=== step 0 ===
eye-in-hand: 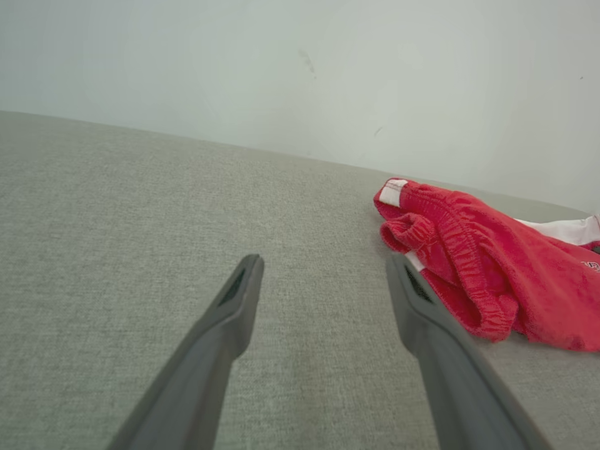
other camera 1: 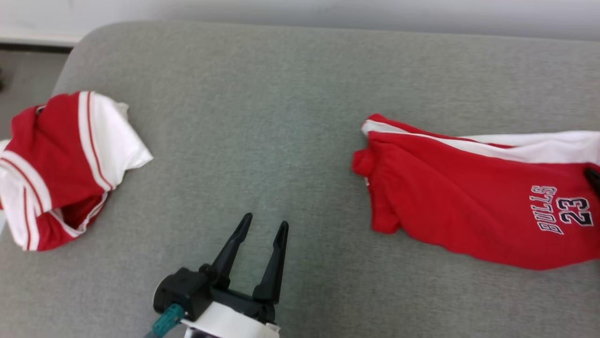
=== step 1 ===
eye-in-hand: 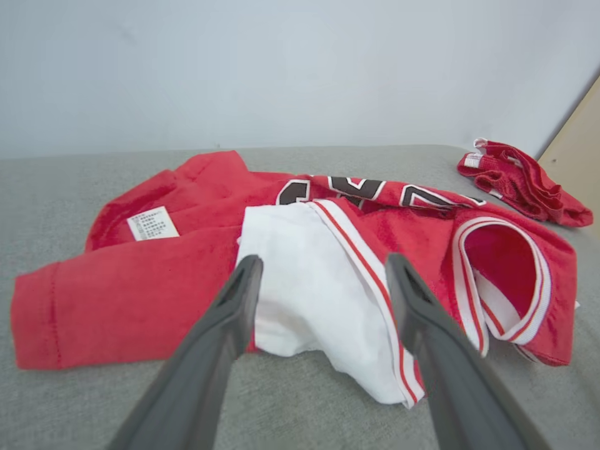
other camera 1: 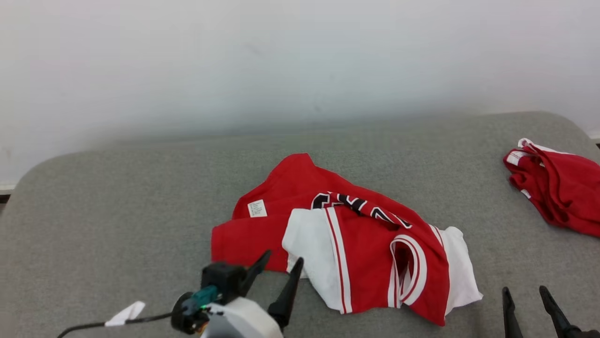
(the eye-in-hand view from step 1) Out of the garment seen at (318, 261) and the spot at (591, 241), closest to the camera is the garment seen at (318, 261).
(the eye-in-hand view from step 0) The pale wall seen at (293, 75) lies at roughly 49 centimetres from the camera.
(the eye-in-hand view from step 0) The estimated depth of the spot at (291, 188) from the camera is 28 centimetres.
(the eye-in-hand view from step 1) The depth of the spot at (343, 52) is 57 centimetres.
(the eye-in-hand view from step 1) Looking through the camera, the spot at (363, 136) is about 74 centimetres away.
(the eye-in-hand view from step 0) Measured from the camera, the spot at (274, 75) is 49 centimetres away.
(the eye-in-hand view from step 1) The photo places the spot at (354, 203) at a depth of 24 centimetres.
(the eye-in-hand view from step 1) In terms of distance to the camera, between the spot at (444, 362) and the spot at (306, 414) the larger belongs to the spot at (306, 414).
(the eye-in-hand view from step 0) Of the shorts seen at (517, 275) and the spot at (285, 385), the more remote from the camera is the shorts seen at (517, 275).
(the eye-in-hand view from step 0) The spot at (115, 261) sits 17 centimetres from the camera.
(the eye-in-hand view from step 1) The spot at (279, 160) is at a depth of 40 centimetres.
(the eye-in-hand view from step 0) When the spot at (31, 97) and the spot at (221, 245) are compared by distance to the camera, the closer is the spot at (221, 245).
